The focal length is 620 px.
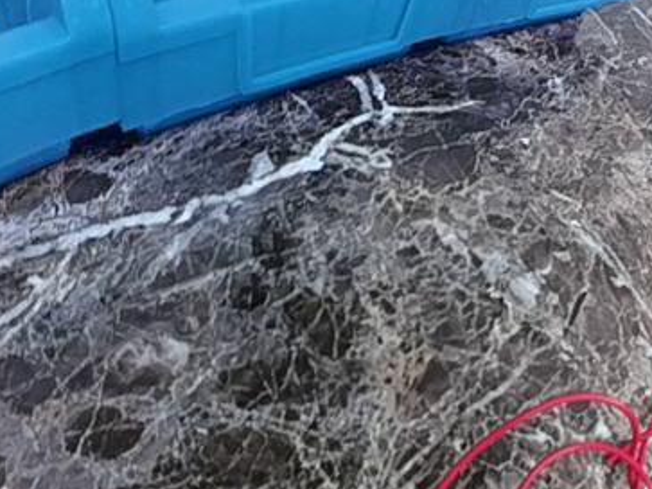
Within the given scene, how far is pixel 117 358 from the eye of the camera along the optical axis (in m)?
0.155

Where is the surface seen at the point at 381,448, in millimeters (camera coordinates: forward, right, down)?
(150, 14, 52)

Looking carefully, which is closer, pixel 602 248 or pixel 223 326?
pixel 223 326

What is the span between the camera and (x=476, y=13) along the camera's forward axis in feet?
0.788

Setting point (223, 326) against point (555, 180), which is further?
point (555, 180)

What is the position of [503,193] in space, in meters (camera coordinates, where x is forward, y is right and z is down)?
(0.218, 0.065, -0.019)

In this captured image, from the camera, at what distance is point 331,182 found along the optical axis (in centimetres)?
20.7

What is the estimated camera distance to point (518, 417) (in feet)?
0.527

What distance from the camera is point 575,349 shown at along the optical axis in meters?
0.178

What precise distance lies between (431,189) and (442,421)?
8.6 centimetres

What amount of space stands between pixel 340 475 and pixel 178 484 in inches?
1.55

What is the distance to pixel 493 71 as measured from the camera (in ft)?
0.889

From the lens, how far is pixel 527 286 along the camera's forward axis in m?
0.191

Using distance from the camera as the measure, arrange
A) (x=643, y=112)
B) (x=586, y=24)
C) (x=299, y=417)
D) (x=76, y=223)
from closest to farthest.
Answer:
(x=299, y=417), (x=76, y=223), (x=643, y=112), (x=586, y=24)

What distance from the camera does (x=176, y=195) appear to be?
0.634ft

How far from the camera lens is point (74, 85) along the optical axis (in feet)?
0.497

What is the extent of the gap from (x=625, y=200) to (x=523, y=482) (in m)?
0.134

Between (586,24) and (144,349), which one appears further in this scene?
(586,24)

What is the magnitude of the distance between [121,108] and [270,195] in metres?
0.056

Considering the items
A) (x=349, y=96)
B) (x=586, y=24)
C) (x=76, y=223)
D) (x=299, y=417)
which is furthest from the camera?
(x=586, y=24)

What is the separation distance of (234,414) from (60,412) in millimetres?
45

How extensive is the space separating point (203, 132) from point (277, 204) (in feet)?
0.138

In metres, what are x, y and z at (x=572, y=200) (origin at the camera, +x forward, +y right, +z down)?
(0.222, 0.094, -0.017)
